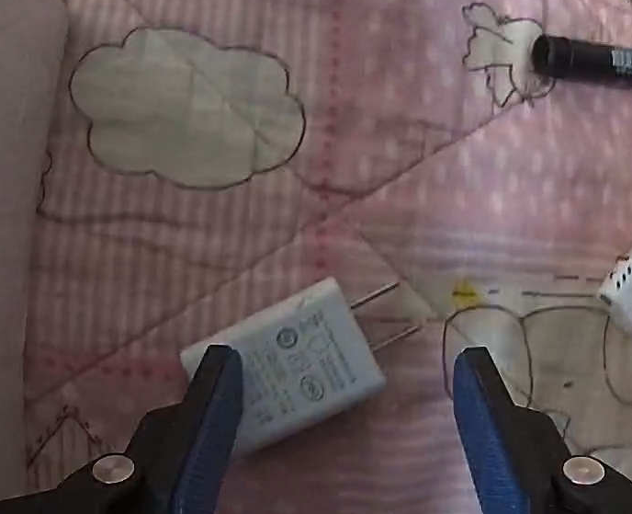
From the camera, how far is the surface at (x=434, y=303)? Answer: 155 mm.
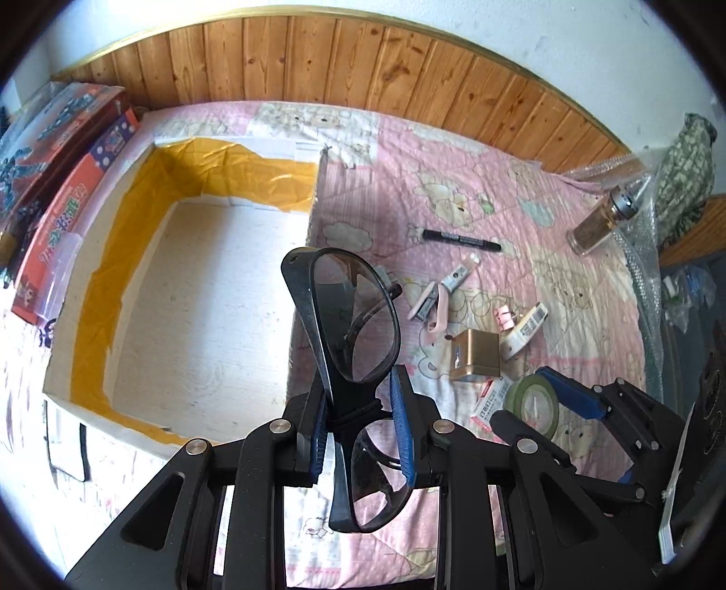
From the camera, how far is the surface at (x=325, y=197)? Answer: 380 mm.
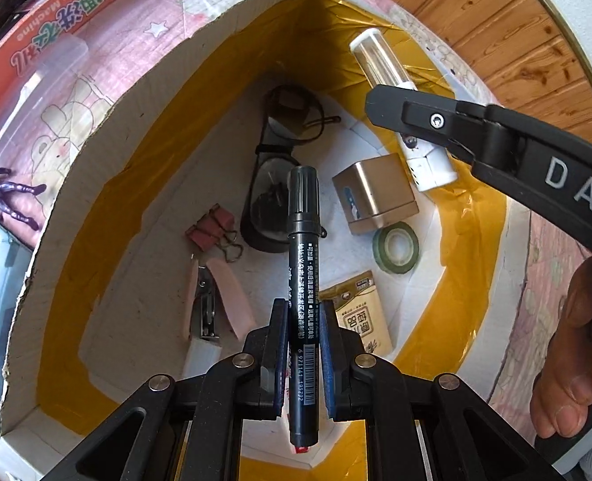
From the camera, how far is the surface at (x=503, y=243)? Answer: 163 mm.
